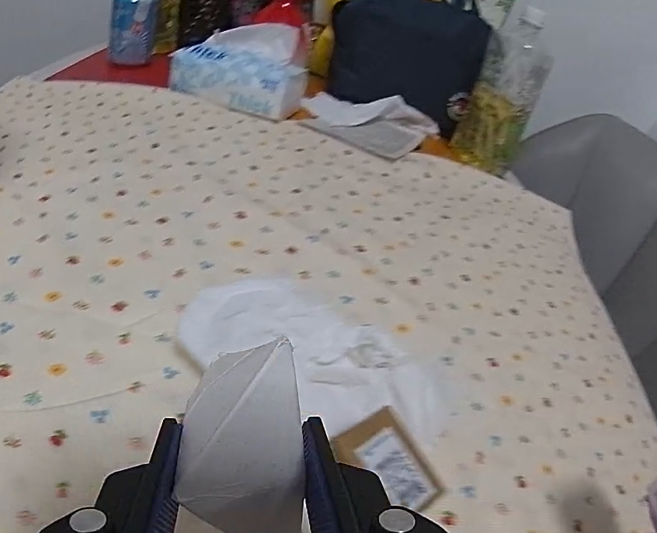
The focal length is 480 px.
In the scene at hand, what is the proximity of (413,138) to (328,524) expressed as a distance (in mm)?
576

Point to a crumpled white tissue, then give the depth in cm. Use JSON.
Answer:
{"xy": [318, 344], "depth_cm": 23.5}

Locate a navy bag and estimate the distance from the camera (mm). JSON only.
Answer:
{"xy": [411, 41], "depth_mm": 588}

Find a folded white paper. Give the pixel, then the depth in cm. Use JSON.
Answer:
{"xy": [244, 460], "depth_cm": 9.9}

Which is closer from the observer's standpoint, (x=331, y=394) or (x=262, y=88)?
(x=331, y=394)

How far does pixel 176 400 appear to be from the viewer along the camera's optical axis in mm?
202

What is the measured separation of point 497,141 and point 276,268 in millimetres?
412

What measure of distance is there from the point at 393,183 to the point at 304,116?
165 mm

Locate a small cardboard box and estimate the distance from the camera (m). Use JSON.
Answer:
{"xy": [395, 460], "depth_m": 0.177}

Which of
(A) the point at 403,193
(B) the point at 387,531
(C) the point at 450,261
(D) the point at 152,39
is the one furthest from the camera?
(D) the point at 152,39

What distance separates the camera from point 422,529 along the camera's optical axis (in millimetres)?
72

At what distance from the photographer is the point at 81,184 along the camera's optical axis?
0.317 m

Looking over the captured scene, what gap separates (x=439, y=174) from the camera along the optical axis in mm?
521

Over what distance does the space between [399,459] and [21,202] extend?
288 mm

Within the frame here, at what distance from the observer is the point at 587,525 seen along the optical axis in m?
0.211

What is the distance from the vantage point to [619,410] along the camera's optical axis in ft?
0.990

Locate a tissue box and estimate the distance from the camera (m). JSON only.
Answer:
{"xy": [240, 76], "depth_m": 0.479}

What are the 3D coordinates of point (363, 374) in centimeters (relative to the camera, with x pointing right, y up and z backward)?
(1.8, -5.2, -23.1)

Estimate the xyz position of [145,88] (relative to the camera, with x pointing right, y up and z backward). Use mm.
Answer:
(-197, 205, -485)

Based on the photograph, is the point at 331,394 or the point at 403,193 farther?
the point at 403,193

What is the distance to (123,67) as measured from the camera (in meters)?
0.577

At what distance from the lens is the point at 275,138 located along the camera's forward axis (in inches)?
18.47
